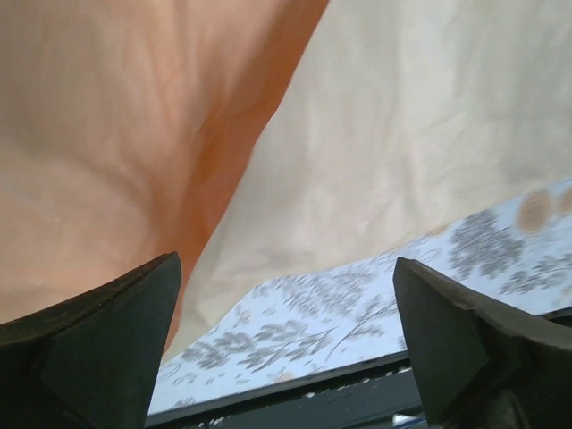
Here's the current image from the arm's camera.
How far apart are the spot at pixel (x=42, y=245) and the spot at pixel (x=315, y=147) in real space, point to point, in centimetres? roughly 15.9 centimetres
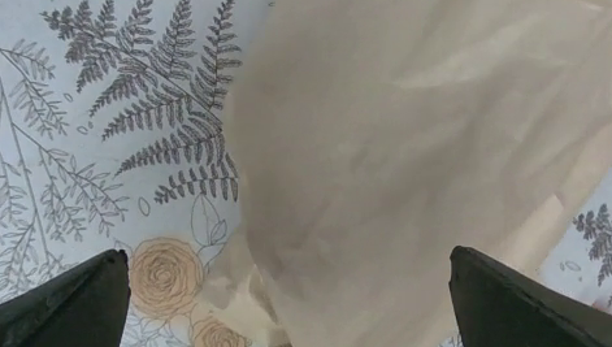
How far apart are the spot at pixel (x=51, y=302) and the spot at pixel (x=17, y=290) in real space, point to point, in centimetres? roughly 18.1 centimetres
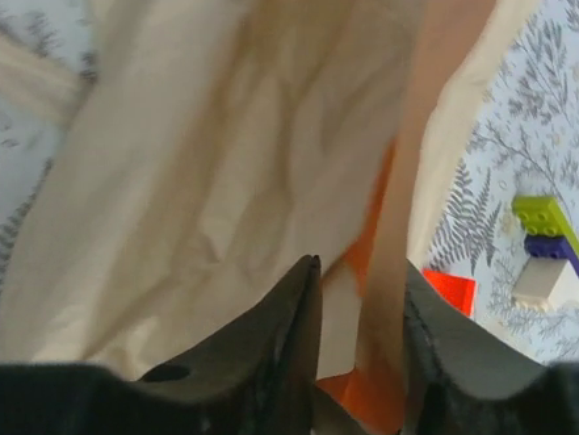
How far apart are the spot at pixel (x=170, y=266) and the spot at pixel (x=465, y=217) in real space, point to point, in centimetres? roughly 23.0 centimetres
